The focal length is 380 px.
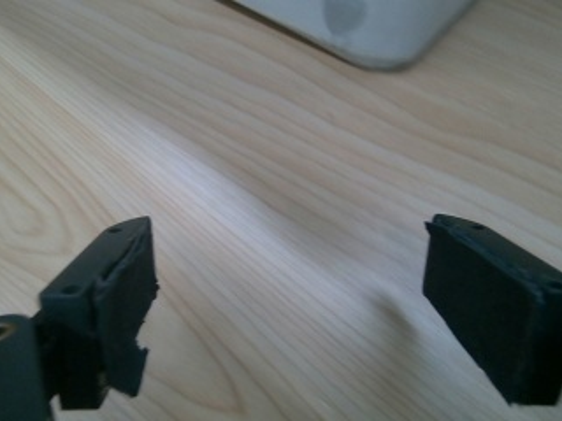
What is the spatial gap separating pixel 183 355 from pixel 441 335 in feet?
0.251

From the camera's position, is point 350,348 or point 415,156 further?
point 415,156

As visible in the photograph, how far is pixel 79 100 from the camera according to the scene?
0.525 feet

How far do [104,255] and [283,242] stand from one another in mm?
66

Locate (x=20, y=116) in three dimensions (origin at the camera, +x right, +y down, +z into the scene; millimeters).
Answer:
(-111, -40, 155)

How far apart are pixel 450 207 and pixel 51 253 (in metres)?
0.138

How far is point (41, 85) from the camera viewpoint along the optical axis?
0.164 m

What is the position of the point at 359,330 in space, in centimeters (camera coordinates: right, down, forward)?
(2.3, 3.6, 11.6)

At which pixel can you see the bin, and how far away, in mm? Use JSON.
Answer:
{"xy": [360, 27], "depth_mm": 153}

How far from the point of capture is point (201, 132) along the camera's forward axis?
152 mm

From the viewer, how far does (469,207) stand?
0.136 m

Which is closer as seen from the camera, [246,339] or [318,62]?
[246,339]

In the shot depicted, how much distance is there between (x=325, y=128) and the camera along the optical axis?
0.152m

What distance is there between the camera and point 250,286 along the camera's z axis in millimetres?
121

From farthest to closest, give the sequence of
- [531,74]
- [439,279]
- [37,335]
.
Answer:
[531,74] > [439,279] > [37,335]

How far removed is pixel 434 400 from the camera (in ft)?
0.351

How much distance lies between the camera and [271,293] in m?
0.121
